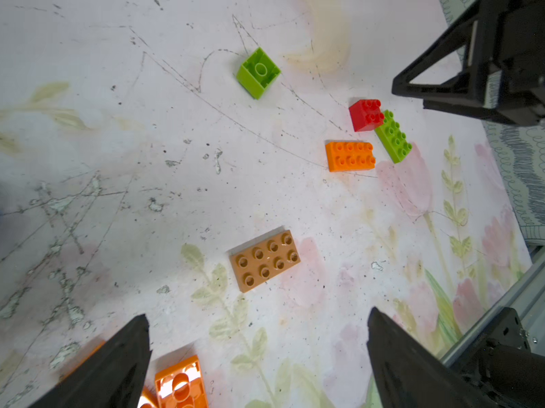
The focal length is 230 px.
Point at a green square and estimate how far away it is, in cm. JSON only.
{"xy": [259, 71], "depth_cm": 23.6}
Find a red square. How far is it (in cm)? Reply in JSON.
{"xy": [368, 118], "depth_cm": 27.9}
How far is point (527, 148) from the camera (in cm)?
44.8
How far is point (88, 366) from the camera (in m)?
0.068
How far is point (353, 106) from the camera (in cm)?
29.3
